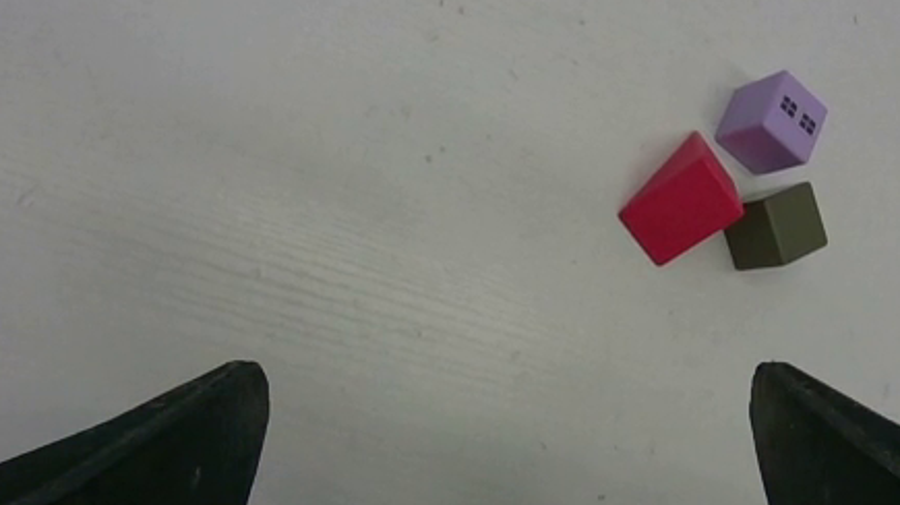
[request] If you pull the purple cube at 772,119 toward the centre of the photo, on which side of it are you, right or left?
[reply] left
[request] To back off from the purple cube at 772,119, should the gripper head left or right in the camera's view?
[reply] left
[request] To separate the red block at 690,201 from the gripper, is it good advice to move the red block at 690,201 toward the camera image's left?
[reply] no
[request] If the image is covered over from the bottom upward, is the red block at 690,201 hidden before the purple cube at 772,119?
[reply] yes
